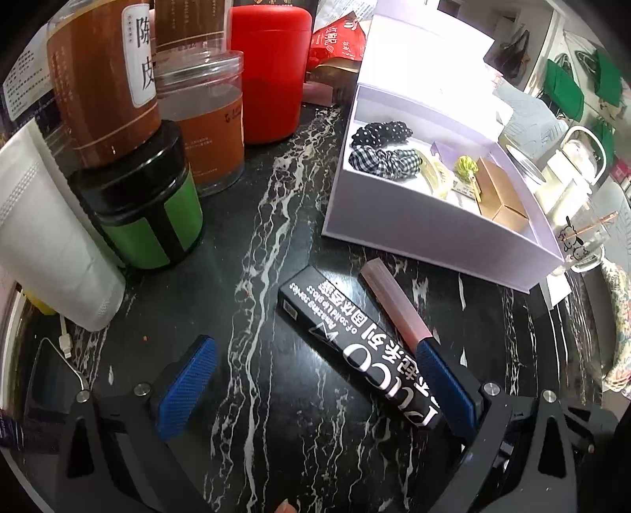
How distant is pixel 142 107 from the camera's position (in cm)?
7.9

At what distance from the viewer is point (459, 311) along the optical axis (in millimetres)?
156

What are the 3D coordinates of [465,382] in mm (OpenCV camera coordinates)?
(54, 41, 67)

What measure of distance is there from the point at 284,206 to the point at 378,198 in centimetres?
7.8

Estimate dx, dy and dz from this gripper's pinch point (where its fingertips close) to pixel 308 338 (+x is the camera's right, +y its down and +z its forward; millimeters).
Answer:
(-3, 6, 4)

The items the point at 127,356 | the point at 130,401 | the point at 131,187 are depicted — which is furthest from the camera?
the point at 127,356

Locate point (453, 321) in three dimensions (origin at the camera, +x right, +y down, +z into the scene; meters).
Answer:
(0.101, 0.039, 0.151)

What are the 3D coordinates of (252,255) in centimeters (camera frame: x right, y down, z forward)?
(-4.1, -0.8, 15.9)

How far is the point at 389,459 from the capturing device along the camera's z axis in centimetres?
10.0

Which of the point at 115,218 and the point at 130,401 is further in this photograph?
the point at 115,218

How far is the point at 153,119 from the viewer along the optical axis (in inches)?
3.65

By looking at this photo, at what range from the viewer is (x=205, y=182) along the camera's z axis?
0.17 meters

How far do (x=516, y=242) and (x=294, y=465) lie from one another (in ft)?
0.68

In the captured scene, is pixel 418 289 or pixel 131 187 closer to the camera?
pixel 131 187

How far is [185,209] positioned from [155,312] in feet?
0.22

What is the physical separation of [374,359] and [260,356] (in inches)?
2.42

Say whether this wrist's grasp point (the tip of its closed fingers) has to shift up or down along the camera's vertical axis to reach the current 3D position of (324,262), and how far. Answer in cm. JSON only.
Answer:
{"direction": "up", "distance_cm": 3.8}

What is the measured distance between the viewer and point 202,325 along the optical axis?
129 millimetres

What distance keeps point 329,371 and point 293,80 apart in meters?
0.25

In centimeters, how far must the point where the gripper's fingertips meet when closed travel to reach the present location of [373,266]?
5.8

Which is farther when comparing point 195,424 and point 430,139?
point 430,139

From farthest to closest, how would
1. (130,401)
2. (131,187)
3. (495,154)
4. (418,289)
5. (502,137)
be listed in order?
(502,137)
(495,154)
(418,289)
(131,187)
(130,401)

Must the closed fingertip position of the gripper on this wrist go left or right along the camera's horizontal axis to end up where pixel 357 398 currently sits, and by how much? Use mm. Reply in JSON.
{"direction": "right", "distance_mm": 25}

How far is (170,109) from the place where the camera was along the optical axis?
0.11 m

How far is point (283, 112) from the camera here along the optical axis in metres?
0.21

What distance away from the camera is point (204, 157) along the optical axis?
0.15m

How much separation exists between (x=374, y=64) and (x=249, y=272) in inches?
12.53
